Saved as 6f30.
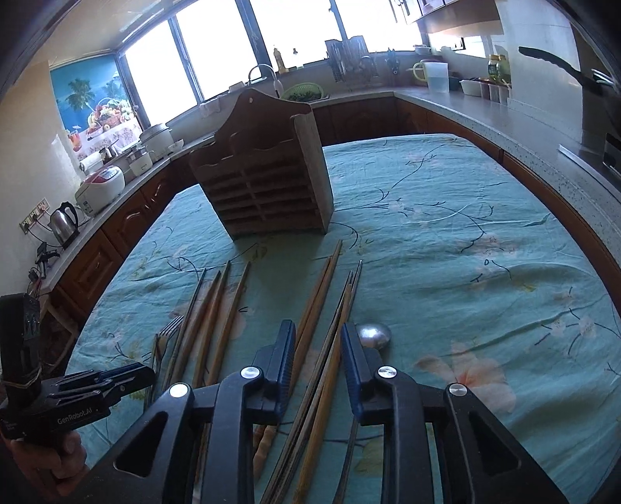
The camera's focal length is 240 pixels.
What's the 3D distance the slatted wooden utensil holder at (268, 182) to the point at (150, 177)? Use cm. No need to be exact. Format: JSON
{"result_cm": 128}

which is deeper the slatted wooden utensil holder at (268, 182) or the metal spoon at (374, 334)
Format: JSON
{"result": "slatted wooden utensil holder"}

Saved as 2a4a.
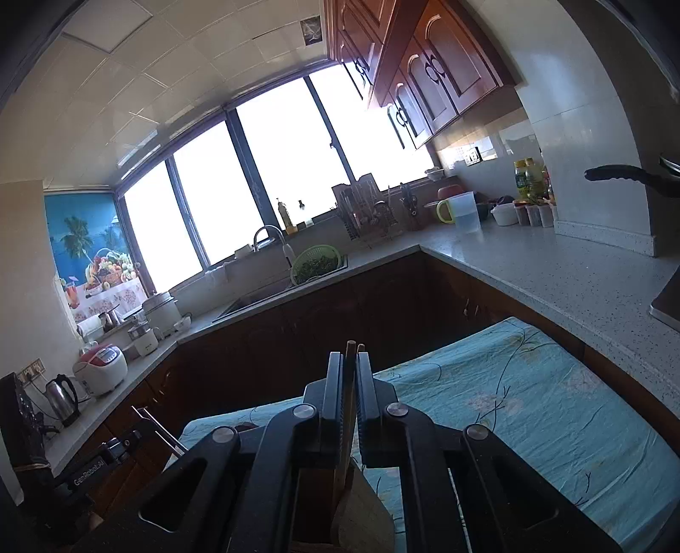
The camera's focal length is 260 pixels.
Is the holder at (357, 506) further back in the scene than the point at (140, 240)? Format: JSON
{"result": false}

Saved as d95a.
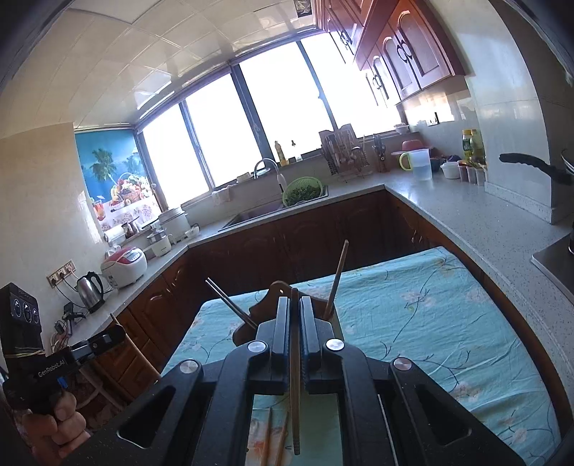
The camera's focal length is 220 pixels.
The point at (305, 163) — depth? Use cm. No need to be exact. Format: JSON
{"result_cm": 166}

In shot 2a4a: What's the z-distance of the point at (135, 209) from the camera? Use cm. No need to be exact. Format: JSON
{"result_cm": 163}

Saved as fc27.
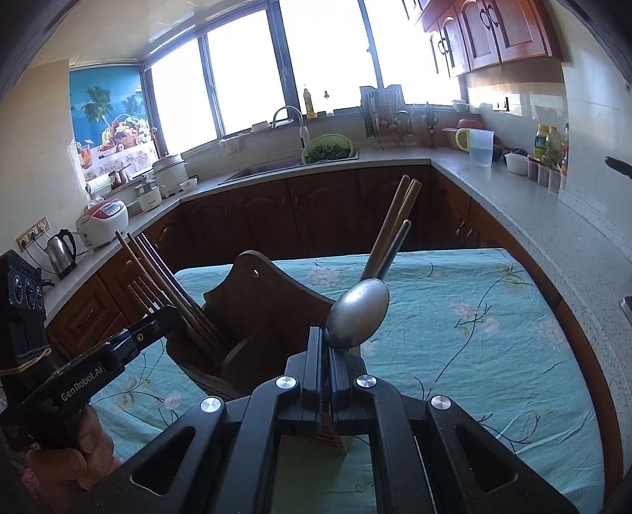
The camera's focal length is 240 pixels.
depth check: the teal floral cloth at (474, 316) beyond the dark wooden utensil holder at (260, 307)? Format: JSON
{"result": true}

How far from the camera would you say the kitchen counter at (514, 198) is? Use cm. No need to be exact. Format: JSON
{"result_cm": 46}

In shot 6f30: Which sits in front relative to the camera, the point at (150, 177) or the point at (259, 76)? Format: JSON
{"result": "point at (150, 177)"}

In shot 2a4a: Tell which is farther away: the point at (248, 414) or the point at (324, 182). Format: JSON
{"result": "point at (324, 182)"}

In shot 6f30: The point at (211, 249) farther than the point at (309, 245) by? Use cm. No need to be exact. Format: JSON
{"result_cm": 5}

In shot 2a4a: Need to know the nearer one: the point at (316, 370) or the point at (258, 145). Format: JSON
{"result": "point at (316, 370)"}

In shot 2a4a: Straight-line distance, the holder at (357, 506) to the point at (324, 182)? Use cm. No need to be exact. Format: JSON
{"result_cm": 176}

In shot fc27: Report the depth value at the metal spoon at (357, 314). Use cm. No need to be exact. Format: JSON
{"result_cm": 10}

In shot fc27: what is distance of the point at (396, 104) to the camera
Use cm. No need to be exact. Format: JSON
{"result_cm": 110}

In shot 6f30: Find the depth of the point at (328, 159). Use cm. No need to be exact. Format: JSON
{"result_cm": 43}

